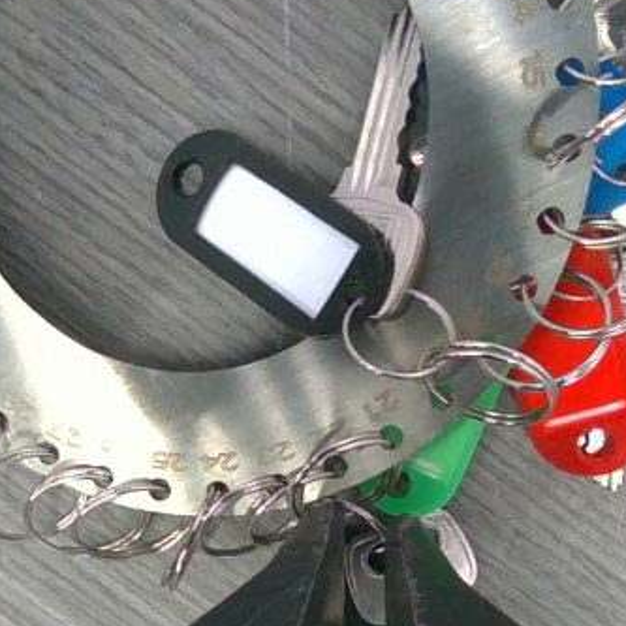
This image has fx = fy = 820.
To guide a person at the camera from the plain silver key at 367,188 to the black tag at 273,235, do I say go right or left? Left.
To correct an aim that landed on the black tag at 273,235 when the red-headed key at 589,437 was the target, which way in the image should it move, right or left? Right.
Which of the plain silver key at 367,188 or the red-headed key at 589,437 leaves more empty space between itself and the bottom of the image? The plain silver key.
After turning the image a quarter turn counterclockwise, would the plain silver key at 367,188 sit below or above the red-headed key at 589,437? Below.
